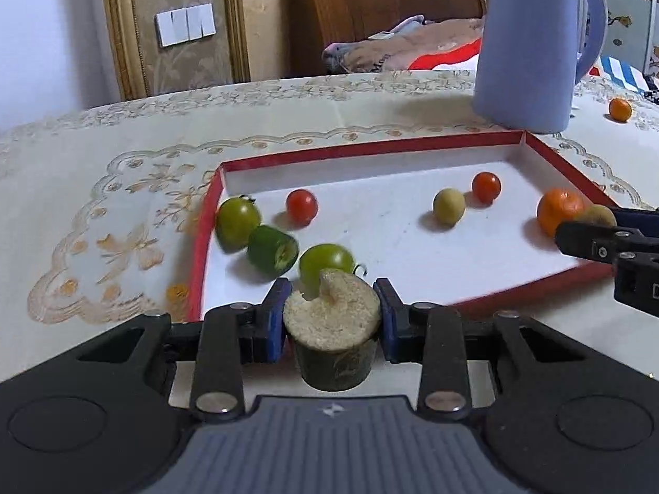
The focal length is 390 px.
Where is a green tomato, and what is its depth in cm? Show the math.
Location: (238, 217)
Edges: (216, 231), (260, 213)
Apparent span = sqrt((260 - 216)^2 + (231 - 213)^2) = 48 px
Physical span: about 3.5 cm
Distance = focal length * physical span / apparent span = 390 * 3.5 / 48 = 28.4 cm
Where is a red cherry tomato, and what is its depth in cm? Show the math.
Location: (302, 205)
Edges: (289, 194), (313, 218)
Apparent span = sqrt((313 - 289)^2 + (218 - 194)^2) = 34 px
Physical span: about 2.7 cm
Distance = focal length * physical span / apparent span = 390 * 2.7 / 34 = 31.0 cm
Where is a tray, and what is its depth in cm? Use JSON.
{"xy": [374, 191], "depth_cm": 34.9}
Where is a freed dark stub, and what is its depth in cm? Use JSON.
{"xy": [334, 328], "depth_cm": 11.4}
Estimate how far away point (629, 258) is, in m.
0.119
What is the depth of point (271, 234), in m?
0.259
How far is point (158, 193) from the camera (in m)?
0.364
